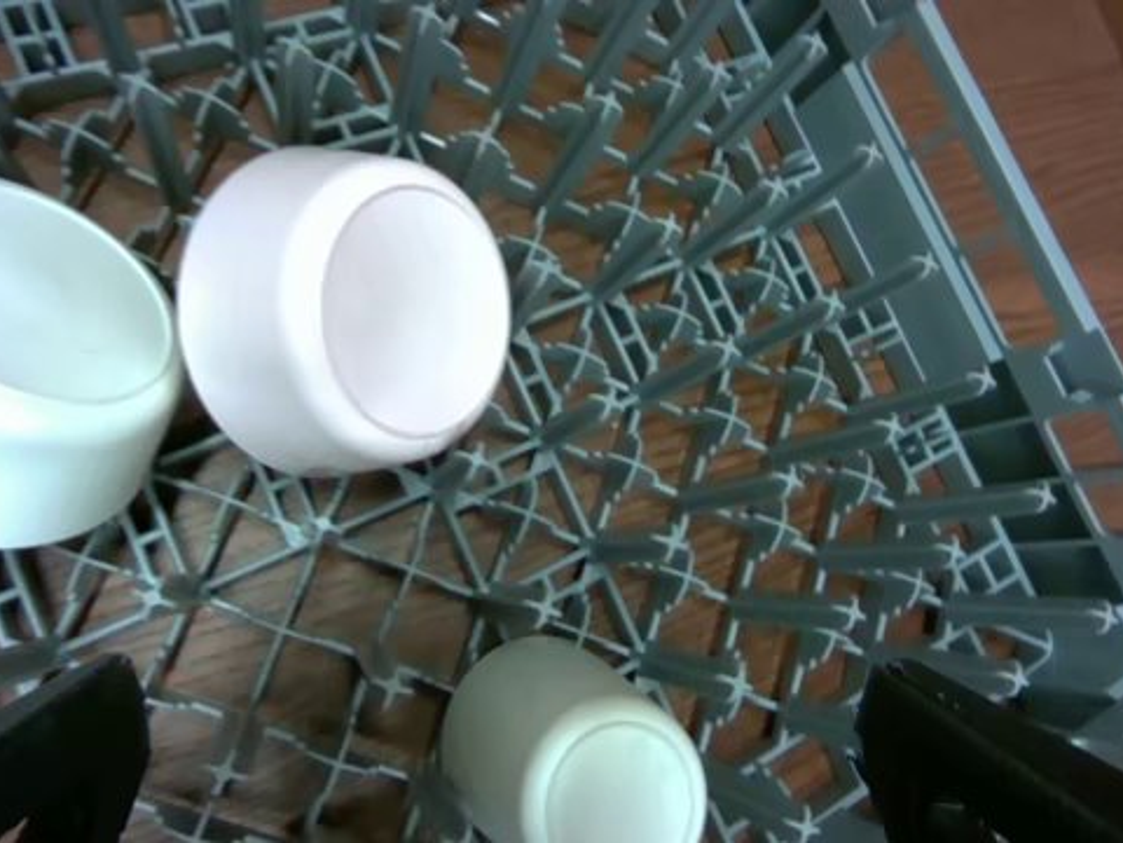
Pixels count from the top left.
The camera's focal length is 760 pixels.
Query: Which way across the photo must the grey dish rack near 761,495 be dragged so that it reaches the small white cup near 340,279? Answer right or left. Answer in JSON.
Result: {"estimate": "left"}
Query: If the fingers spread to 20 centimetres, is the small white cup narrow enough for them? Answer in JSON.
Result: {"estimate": true}
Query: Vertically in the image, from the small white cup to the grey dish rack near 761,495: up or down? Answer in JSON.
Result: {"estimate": "down"}
